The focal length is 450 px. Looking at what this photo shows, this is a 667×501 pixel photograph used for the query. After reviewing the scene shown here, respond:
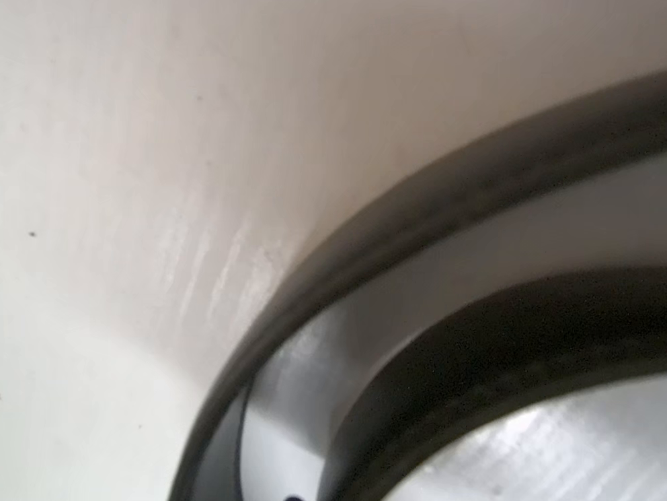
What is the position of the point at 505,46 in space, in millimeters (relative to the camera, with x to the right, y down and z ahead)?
(28, -31, 75)

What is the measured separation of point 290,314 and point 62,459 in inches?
3.44

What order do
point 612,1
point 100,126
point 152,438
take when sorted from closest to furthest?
point 612,1
point 100,126
point 152,438

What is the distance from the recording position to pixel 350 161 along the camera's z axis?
8.5 cm

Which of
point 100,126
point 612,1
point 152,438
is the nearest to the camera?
point 612,1

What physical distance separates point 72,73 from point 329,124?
0.05m

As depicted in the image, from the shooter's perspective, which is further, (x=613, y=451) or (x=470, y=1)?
(x=613, y=451)

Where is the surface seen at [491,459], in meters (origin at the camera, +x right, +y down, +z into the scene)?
(0.035, 0.044, 0.100)

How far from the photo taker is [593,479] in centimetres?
9.7

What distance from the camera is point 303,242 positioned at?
92mm

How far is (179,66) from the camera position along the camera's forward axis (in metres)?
0.09

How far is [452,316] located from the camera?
0.298 feet

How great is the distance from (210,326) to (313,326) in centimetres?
2.5

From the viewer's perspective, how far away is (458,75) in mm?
77

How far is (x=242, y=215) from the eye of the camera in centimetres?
9.2

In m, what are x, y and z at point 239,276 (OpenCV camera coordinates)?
(-0.020, 0.005, 0.096)

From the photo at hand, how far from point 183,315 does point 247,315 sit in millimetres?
15

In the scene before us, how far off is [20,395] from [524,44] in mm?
141

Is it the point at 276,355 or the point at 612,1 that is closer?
the point at 612,1

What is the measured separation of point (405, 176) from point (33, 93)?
7.7cm

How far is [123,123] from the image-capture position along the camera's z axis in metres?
0.09

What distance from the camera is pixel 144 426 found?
0.12m
